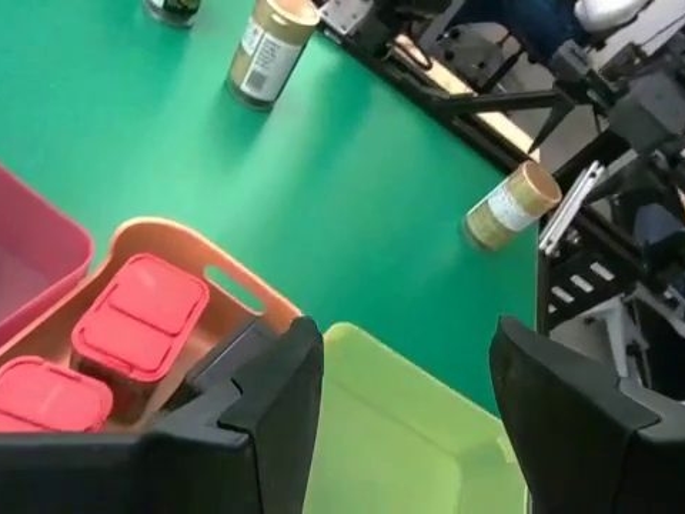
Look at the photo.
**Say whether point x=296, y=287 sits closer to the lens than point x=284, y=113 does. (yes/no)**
yes

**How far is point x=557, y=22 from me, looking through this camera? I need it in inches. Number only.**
91.5

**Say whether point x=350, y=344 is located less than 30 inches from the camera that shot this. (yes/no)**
yes

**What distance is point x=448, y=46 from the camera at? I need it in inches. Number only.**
125.3

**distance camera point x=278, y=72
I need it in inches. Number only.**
18.3

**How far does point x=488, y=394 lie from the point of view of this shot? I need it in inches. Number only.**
17.8

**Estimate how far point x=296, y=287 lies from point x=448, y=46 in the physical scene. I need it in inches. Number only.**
127.8

